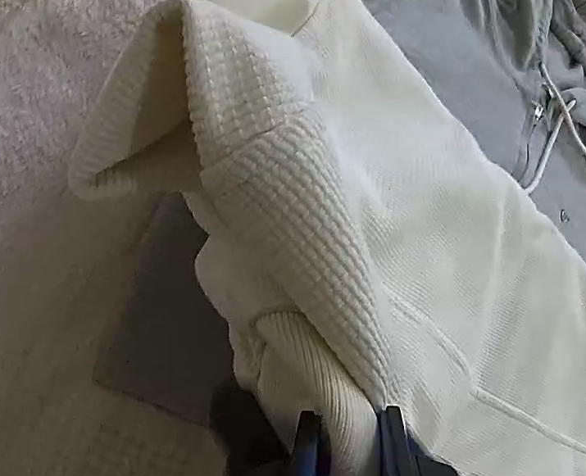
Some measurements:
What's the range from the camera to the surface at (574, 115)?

0.478 m.

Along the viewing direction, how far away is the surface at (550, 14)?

0.477 m.

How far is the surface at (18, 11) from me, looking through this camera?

0.223 m.

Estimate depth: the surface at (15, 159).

0.217 m.

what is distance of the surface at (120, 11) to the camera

0.250 m.

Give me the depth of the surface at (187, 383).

0.245 m.

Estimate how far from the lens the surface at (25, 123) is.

0.221 m.

